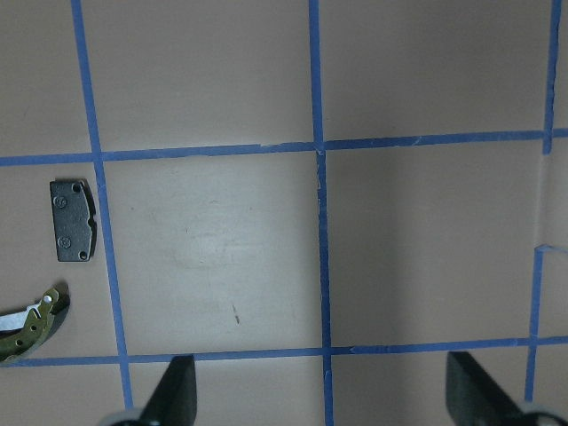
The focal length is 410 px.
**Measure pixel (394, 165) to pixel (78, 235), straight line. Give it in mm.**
352 mm.

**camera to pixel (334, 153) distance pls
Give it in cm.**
44 cm.

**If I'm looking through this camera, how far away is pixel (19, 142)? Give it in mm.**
442 mm.

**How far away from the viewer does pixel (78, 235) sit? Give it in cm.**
45 cm.

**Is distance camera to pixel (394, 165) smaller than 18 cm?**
Nope.

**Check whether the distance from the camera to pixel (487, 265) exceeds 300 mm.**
Yep.

